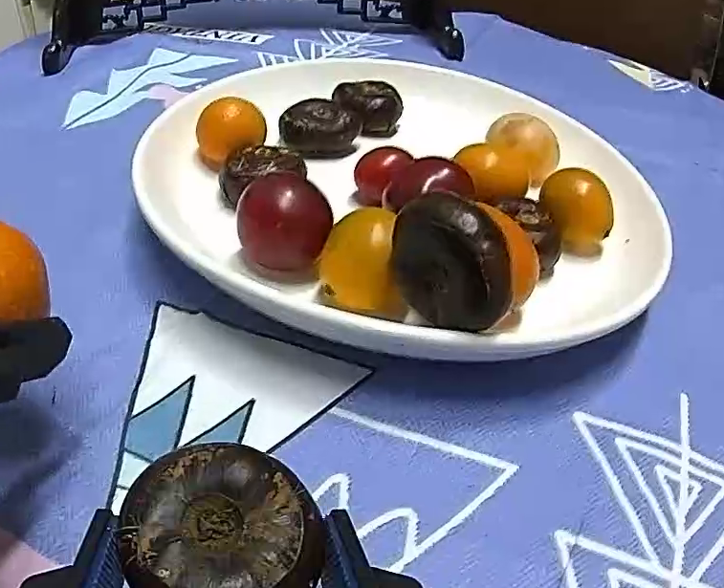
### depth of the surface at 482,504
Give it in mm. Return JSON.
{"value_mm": 172}

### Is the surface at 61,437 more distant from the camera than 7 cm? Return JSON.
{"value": true}

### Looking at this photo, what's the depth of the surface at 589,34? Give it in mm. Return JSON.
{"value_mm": 1080}

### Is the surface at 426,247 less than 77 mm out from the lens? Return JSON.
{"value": false}

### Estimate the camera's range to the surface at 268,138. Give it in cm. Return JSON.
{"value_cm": 32.4}

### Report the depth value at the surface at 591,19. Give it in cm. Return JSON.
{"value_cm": 106.1}

